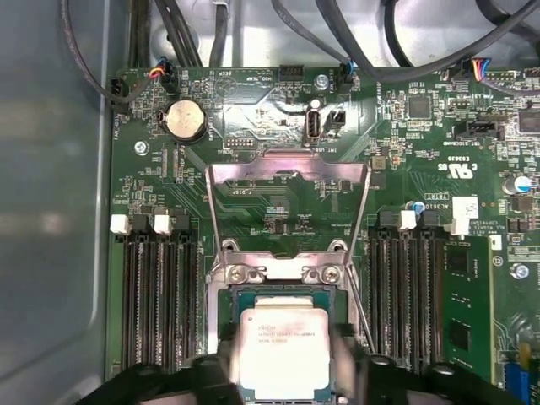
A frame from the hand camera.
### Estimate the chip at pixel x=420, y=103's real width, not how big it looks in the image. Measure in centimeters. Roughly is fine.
Maybe 1 cm.

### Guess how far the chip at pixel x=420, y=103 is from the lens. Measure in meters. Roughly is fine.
Somewhere near 0.18 m.

